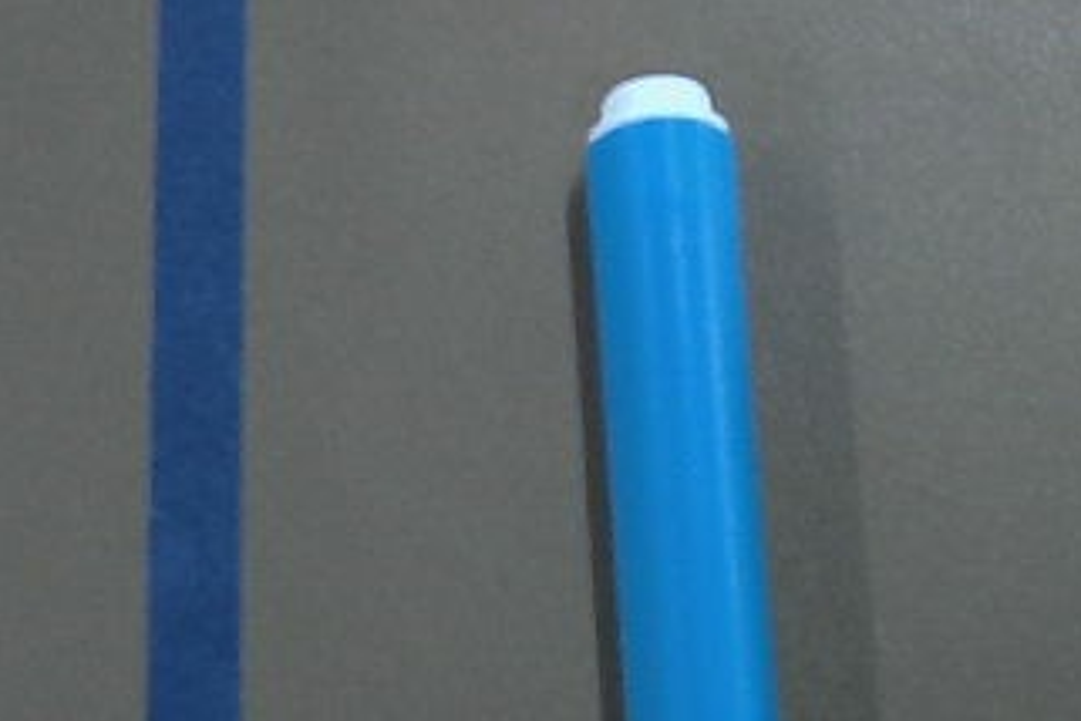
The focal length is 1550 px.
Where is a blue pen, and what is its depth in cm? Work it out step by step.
Position in the image: (695, 628)
Edge pixels: (625, 675), (773, 663)
Size in the image = √((773 − 625)² + (675 − 663)²) = 148 px
Real size ≈ 1.5 cm
Distance = focal length × real size / size in the image = 1550 × 1.5 / 148 = 15.7 cm
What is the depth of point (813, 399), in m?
0.170
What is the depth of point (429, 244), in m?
0.173
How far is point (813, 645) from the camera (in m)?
0.165
